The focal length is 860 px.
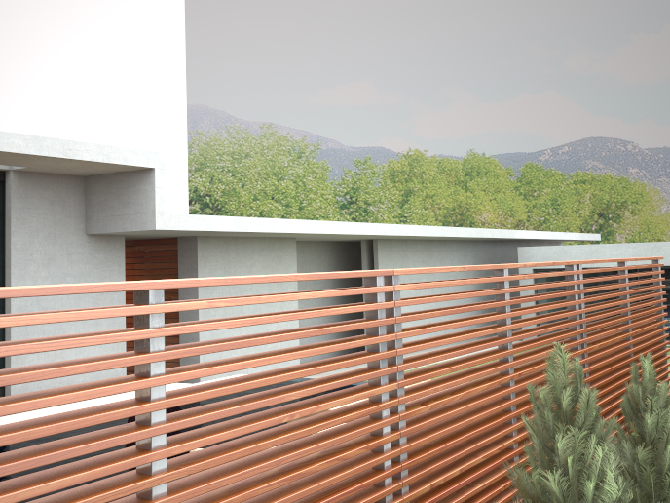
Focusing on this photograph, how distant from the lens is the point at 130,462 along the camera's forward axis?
9.73 ft

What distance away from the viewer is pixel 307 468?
391cm

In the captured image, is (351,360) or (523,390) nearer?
(351,360)

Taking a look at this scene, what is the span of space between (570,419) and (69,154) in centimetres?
838

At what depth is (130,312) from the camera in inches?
117

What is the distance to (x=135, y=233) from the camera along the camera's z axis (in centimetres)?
1374

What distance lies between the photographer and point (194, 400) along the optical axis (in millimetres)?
3257

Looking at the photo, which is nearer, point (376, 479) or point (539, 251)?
point (376, 479)

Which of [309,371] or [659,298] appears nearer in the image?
[309,371]

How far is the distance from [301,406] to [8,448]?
5.94 m

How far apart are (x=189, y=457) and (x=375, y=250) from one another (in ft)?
60.8

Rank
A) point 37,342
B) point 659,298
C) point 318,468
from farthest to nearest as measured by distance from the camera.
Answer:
point 659,298 > point 318,468 > point 37,342

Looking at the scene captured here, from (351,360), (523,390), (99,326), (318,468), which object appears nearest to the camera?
(318,468)

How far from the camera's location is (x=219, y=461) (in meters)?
3.38

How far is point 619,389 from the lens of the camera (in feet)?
29.1

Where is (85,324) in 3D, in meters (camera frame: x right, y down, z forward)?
(-3.90, 1.13, 13.35)

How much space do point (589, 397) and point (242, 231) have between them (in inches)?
409

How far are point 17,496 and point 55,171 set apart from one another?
10.7 metres

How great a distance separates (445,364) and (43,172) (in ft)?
29.4

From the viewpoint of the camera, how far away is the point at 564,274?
7.38 m

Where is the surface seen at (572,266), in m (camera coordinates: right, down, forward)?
(2.08, 0.12, 7.76)

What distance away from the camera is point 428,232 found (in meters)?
20.8

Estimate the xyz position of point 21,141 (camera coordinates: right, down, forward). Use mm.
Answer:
(-3938, -1370, 10533)
